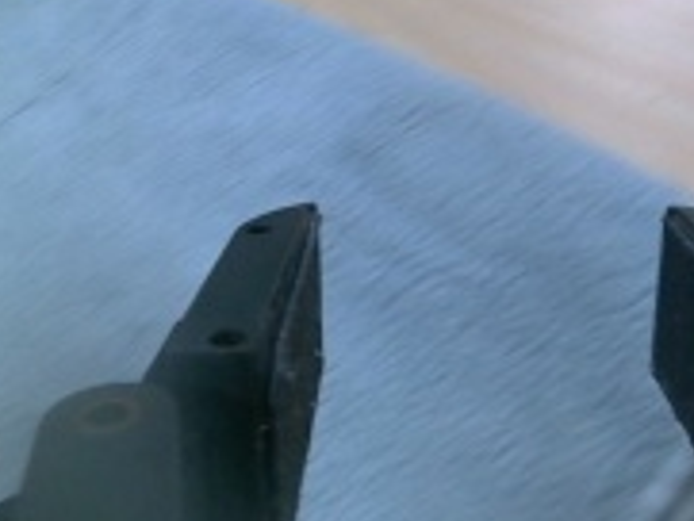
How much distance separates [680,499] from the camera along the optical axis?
168 mm

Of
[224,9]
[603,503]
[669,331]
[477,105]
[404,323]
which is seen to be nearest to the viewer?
[669,331]

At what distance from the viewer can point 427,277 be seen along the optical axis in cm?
21.9

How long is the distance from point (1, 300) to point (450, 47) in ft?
0.547

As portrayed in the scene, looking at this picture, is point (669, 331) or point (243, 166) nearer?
point (669, 331)

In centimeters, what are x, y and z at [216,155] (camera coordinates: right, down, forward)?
(-4.2, -3.5, 27.5)

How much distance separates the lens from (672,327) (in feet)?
0.312

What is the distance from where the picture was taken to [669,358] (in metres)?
0.096

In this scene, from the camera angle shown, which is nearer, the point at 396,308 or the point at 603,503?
the point at 603,503

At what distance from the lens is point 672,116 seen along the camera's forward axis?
23.7cm

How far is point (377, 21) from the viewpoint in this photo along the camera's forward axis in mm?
309

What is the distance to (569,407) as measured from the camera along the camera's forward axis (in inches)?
7.34

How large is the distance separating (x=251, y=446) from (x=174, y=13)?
29.4 cm

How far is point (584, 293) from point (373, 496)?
0.070 meters

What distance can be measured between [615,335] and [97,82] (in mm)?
221

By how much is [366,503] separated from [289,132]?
12.9cm

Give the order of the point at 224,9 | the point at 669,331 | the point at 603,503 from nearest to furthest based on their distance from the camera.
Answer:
the point at 669,331 < the point at 603,503 < the point at 224,9

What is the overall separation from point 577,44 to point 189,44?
14.6cm

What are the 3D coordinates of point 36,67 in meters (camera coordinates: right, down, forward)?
(-0.124, -0.078, 0.342)

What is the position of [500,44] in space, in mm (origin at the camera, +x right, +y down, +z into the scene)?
(53, -74, 280)

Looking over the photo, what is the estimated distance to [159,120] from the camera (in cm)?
29.7

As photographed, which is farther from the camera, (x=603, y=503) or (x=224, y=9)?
(x=224, y=9)

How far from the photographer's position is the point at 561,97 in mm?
255
